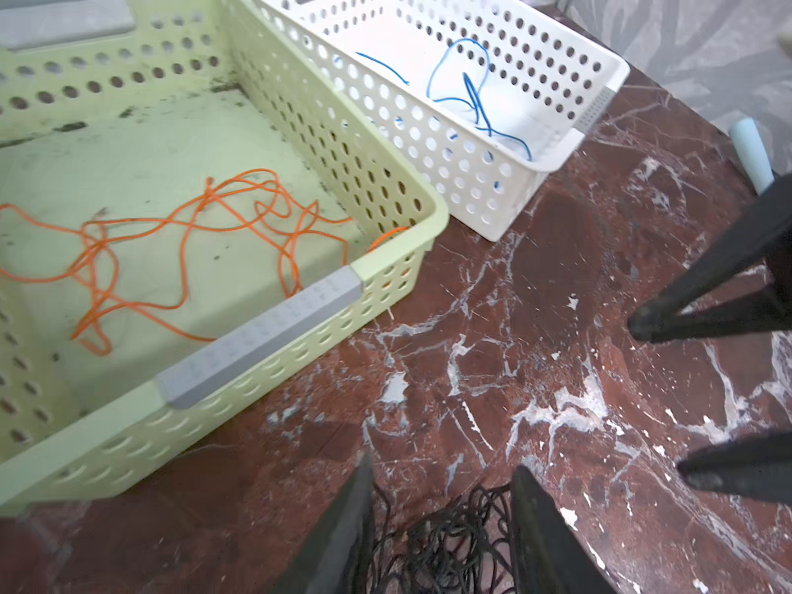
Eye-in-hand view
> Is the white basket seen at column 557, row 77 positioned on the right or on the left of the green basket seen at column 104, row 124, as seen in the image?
Right
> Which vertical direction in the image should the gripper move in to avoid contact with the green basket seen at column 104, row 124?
Down
